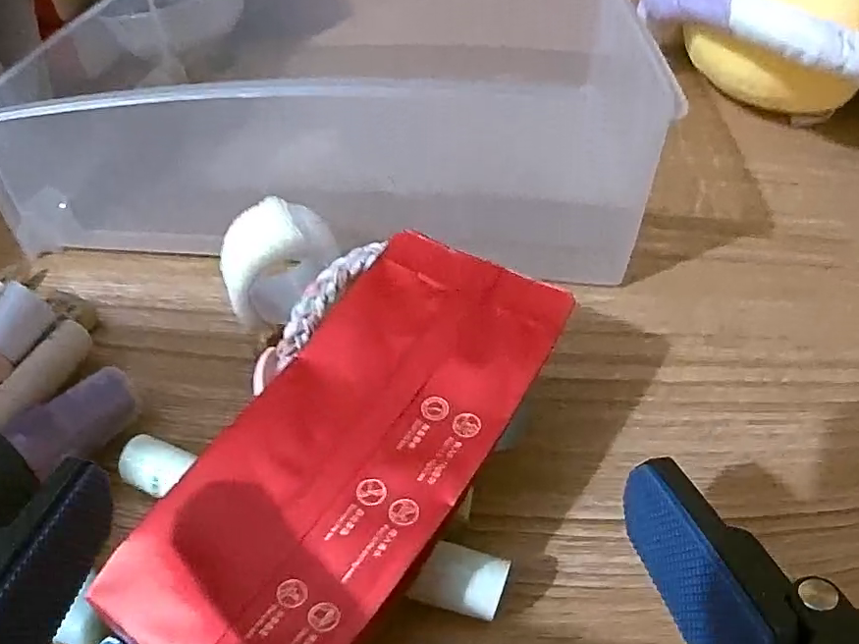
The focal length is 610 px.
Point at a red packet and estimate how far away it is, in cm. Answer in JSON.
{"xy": [243, 589], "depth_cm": 11.3}
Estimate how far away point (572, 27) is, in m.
0.280
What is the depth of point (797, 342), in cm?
17.6
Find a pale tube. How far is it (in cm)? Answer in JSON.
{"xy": [462, 580], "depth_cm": 12.6}
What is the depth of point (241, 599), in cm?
11.1
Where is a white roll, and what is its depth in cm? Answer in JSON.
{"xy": [277, 243], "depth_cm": 17.8}
